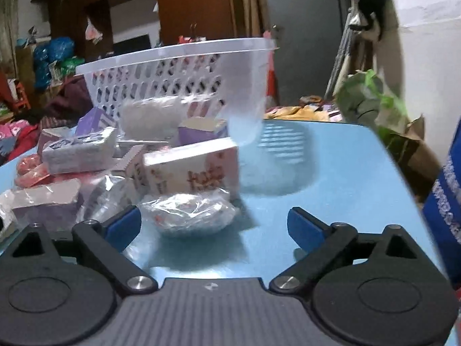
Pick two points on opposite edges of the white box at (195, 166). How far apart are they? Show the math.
Actual size ≈ 6.3 cm
Edges: (145, 168), (238, 166)
Size in pixels = √((238 - 145)² + (168 - 166)²) = 93 px
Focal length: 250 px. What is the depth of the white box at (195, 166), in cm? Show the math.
Depth = focal length · actual size / size in pixels = 250 · 6.3 / 93 = 16.9 cm
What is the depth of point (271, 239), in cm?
16.5
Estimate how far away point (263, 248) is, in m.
0.158
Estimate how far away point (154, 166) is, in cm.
16.0
